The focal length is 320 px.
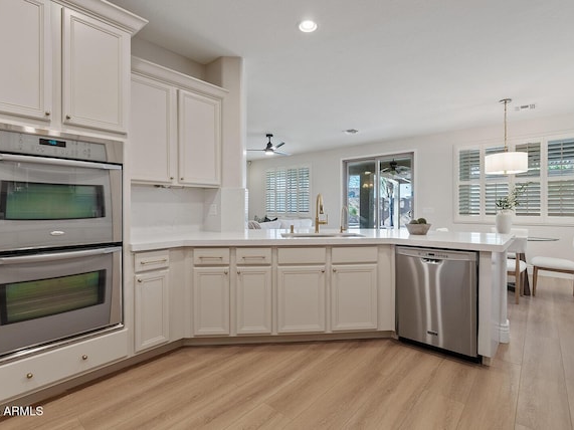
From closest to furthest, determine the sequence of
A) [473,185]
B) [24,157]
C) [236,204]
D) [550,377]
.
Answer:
[24,157], [550,377], [236,204], [473,185]

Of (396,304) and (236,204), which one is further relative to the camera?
(236,204)

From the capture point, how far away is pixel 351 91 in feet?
13.5

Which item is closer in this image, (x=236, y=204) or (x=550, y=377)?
(x=550, y=377)

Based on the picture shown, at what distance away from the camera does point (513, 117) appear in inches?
200

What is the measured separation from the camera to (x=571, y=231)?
4922mm

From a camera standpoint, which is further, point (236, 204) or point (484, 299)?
point (236, 204)

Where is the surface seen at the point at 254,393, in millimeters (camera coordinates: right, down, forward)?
(-198, 1104, 1966)

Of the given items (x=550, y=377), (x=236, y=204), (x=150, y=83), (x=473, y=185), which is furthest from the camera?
(x=473, y=185)

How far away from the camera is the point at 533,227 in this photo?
523 centimetres

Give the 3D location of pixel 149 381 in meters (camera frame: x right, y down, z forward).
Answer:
(-0.91, 1.11, 2.13)

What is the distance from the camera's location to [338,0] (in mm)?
2350

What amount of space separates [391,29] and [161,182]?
2389 millimetres

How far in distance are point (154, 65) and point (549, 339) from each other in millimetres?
4151

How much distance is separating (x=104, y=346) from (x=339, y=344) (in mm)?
1759

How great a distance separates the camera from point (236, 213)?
3.29m

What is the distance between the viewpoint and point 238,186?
3293mm

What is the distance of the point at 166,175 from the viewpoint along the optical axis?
282 cm

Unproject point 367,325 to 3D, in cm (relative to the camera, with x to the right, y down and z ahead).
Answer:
(69, 94, 270)

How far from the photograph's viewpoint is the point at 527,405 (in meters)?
1.82

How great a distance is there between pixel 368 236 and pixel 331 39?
183 cm

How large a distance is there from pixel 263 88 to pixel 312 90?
62cm

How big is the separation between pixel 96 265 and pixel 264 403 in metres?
1.37
